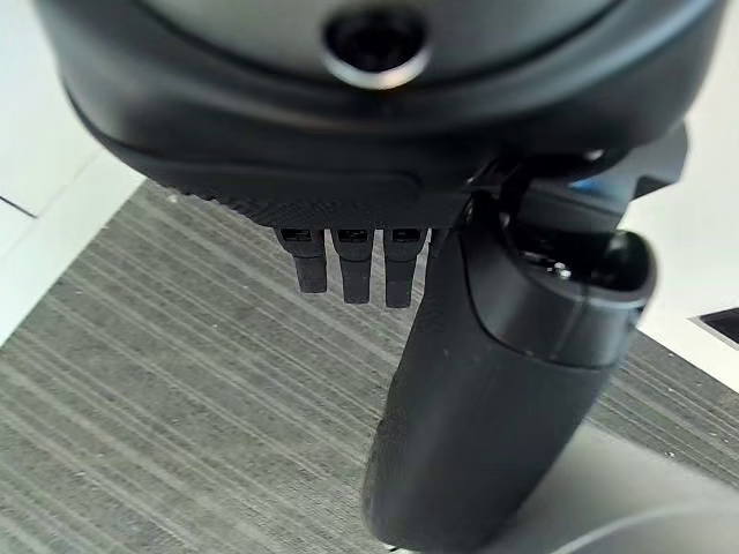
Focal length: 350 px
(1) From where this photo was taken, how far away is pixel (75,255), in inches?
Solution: 17.0 in
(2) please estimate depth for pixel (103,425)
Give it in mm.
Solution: 400 mm
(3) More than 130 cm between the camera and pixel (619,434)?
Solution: nope
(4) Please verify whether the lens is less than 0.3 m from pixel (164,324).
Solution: nope
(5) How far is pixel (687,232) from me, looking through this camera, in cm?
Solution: 41.9 cm
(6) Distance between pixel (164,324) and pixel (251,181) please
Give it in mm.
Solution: 444 mm
